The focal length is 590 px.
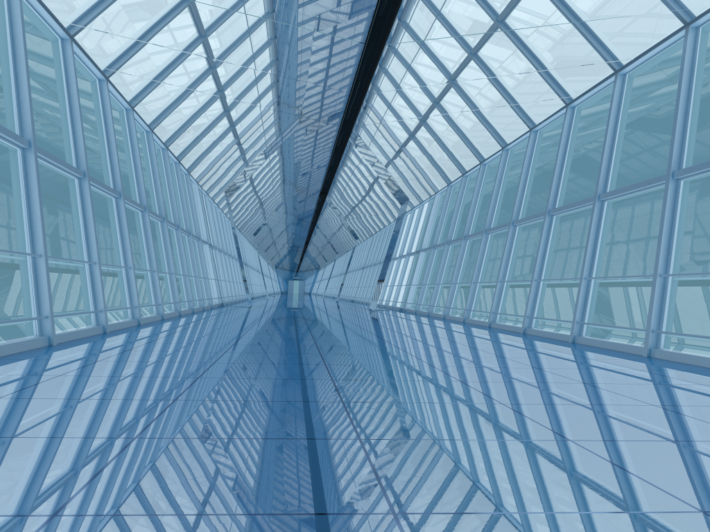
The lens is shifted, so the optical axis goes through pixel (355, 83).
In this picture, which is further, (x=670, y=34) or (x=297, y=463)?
(x=670, y=34)

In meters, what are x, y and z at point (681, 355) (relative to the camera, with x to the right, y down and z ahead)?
(3.61, 3.02, 6.49)

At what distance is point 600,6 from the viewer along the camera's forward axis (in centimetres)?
733

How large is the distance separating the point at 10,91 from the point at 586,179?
111ft

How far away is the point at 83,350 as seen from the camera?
6.06m

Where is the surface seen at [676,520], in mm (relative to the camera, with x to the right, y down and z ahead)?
(995, 1356, 1818)

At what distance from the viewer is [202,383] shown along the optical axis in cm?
417

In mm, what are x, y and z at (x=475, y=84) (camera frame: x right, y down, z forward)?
(1993, 27, 9728)

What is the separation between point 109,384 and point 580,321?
7.35 m

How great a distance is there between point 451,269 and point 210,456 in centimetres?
3100

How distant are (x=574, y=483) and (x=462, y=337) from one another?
25.6ft

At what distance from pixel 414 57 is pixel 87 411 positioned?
571 centimetres

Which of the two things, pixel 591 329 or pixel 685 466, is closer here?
pixel 685 466

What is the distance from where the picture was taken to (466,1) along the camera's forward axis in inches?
256

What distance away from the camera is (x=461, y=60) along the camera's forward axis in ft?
27.6

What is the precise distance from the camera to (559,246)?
102 feet

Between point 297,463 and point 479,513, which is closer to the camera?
point 479,513

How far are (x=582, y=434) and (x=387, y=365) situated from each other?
9.32 feet

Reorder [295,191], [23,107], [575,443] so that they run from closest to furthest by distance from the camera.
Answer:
[575,443]
[23,107]
[295,191]

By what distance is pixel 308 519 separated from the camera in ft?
5.73

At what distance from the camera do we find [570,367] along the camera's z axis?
5728 mm

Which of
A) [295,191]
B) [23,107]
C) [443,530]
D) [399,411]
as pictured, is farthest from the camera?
[295,191]

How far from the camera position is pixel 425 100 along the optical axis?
10.1m
